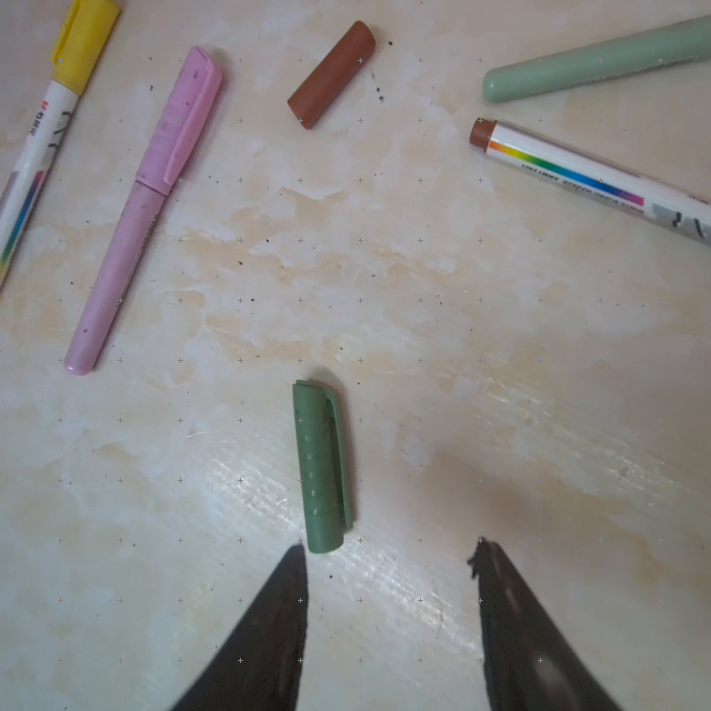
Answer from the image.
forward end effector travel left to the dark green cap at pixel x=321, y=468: 5 centimeters
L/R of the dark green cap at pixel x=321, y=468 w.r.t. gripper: left
